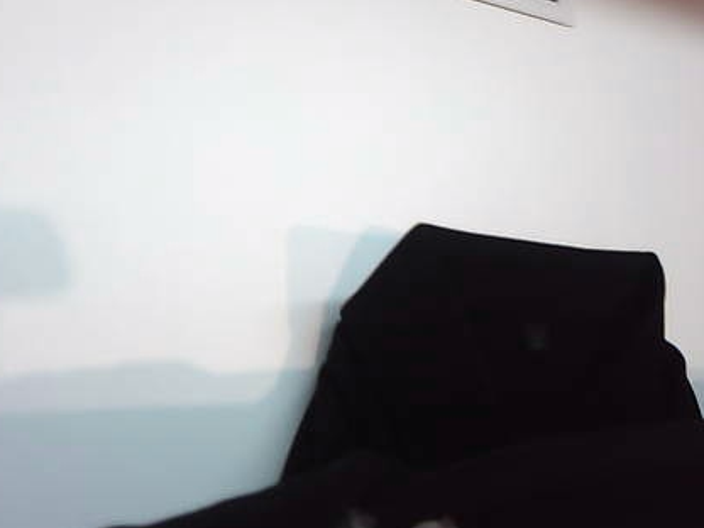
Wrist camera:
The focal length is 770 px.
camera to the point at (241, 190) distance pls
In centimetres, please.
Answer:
~27.1 cm
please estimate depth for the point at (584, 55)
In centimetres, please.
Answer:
~44.5 cm
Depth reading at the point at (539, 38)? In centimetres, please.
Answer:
~42.0 cm
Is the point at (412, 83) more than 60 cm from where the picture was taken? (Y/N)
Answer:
N
